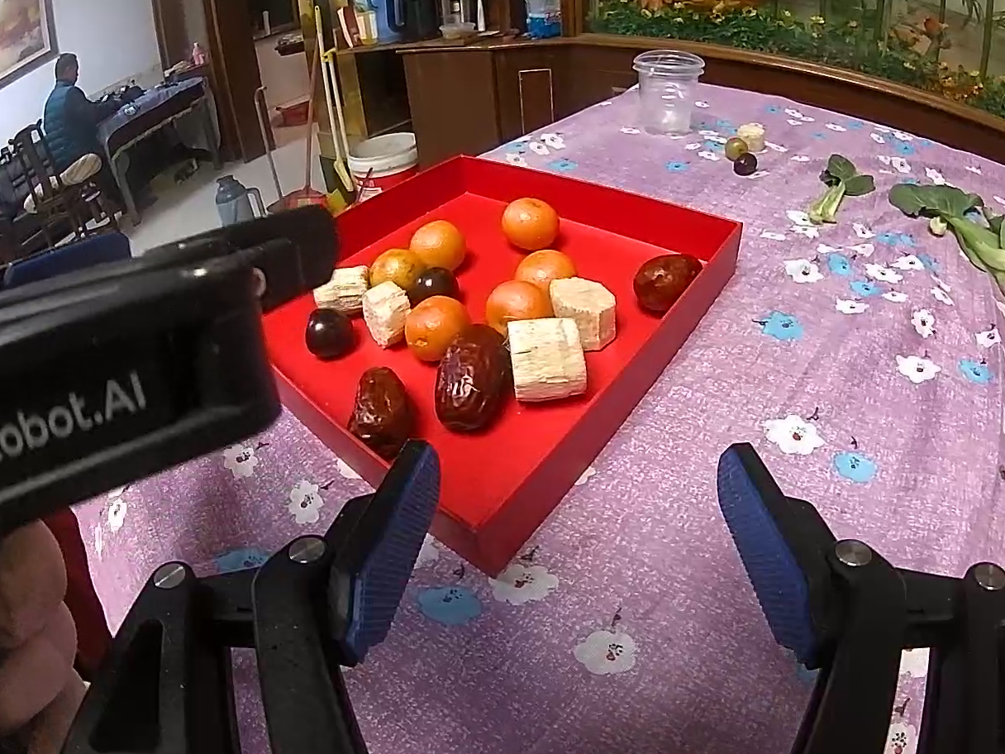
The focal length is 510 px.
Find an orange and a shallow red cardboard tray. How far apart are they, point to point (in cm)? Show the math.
Orange: pixel (531, 221), depth ~ 31.3 cm
Shallow red cardboard tray: pixel (526, 486), depth ~ 15.6 cm
Offset in the image plane ~ 11.5 cm
Depth offset = 31.3 - 15.6 = 15.7 cm
Total distance = sqrt(offset in the image plane**2 + depth offset**2) = sqrt(11.5**2 + 15.7**2) = 19.5 cm
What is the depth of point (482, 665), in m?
0.13
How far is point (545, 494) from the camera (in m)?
0.17
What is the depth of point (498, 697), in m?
0.12
